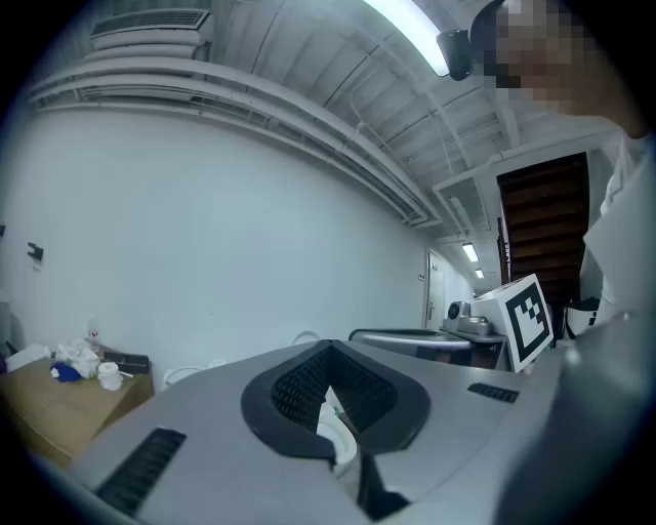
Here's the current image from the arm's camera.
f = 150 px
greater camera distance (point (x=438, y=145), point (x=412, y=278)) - Point (x=412, y=278)
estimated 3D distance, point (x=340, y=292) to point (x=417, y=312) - 1.54m
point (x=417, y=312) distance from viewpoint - 2.13m
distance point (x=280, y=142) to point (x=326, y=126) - 0.46m
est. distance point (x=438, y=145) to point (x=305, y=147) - 1.35m
